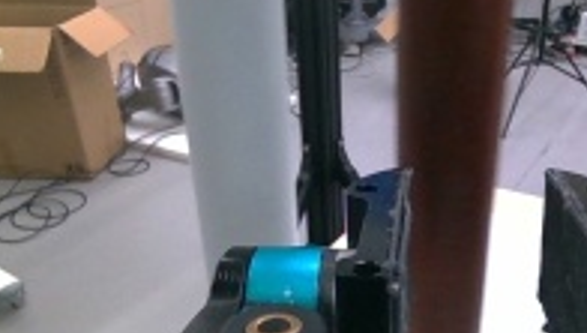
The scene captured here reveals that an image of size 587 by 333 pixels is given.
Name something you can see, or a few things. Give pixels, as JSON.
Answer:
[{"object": "handle", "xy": [459, 106]}]

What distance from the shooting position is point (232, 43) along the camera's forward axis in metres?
0.112

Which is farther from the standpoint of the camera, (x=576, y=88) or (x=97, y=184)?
(x=576, y=88)

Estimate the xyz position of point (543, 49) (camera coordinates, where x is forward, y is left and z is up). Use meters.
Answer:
(3.258, -1.305, 0.617)

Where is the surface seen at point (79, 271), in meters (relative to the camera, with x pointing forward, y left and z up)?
(1.886, 0.567, -0.287)

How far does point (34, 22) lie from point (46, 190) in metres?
0.555

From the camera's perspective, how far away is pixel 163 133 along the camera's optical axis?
2641 millimetres

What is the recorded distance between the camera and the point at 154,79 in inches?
106.56

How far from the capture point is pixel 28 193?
2.329m

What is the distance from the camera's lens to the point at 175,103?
2697mm

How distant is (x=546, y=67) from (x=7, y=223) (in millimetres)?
2617

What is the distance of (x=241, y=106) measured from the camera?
11.7 cm

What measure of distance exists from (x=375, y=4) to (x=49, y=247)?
280.5 centimetres

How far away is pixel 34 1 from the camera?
2.442 m

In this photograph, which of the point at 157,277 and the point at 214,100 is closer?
the point at 214,100

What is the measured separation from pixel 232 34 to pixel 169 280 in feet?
5.781

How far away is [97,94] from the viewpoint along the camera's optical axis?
7.861 ft

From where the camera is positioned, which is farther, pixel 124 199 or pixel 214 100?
pixel 124 199
